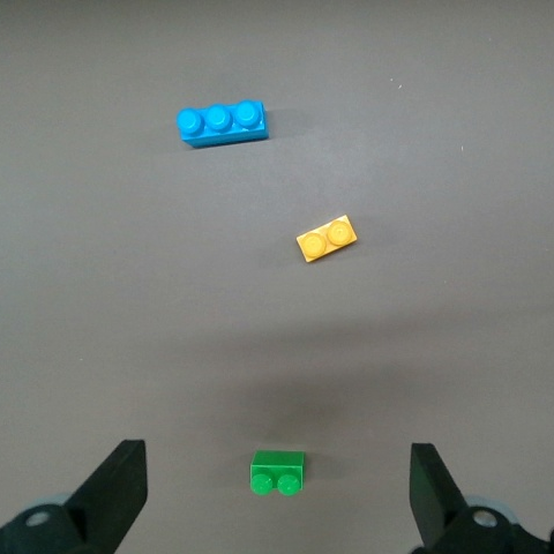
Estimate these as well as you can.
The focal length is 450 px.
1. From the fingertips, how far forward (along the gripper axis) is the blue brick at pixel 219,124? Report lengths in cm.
It's 33.4 cm.
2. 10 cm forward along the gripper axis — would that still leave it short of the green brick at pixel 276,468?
Yes
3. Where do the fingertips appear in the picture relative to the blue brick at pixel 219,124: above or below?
In the picture, the fingertips are below the blue brick at pixel 219,124.
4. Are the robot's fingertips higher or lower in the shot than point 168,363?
The robot's fingertips are lower in the shot.
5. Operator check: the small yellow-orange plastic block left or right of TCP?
My answer: right.
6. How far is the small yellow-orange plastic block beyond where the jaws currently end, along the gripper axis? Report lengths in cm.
I'd say 33.9 cm.
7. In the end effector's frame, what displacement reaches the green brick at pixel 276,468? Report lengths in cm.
Move 3.0 cm left, 19.0 cm down and 35.0 cm forward.
